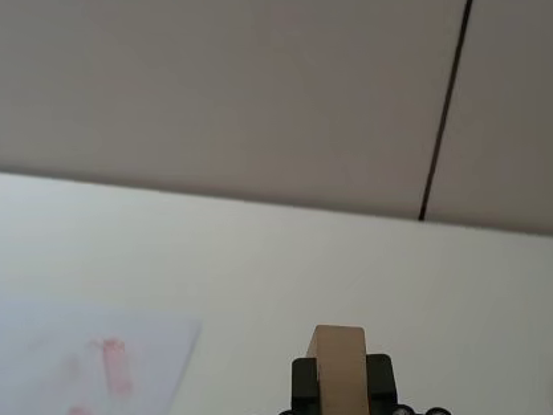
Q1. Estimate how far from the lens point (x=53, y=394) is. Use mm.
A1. I'd estimate 329mm.

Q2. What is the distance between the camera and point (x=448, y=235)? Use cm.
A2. 43.7cm from the camera.

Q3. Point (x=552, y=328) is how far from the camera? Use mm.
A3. Maybe 359mm.

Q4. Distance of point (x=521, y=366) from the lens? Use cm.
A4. About 33.6cm.

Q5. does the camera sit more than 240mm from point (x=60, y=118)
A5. Yes

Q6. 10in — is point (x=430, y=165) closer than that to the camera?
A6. No

